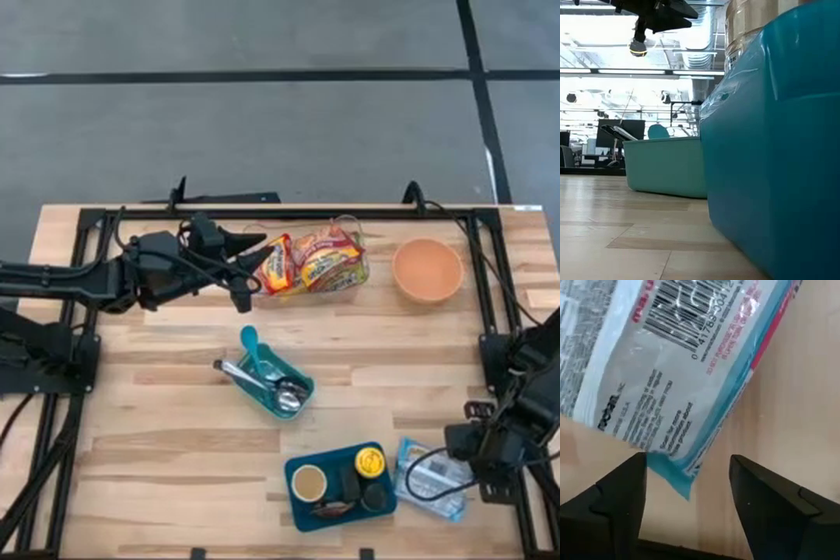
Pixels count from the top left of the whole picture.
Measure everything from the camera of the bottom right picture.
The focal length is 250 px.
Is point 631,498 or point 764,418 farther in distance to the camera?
point 764,418

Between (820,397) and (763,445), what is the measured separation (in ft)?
0.116

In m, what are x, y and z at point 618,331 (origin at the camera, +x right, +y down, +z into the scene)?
(-0.026, -0.028, 0.077)

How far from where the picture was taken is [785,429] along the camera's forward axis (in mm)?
135

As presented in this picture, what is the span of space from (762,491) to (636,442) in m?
0.044

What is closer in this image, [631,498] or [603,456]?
[631,498]

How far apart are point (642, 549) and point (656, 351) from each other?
5.76 inches

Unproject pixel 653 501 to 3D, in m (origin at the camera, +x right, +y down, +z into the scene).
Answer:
(-0.031, 0.054, 0.163)

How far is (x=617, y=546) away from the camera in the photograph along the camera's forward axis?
63 mm

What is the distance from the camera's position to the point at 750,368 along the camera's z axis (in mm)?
93

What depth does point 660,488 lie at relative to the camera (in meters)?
0.160

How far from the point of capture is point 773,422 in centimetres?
13.5

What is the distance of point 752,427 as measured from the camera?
138 mm

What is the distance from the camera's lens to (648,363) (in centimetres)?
8.0

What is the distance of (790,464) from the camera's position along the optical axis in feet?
0.456

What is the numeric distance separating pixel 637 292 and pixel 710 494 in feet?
0.384

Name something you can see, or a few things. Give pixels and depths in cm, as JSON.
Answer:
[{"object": "wooden table", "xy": [821, 404], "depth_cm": 12.8}, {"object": "silver-and-blue foil food packet", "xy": [642, 366], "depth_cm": 8.0}]

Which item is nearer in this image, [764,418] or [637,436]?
[637,436]
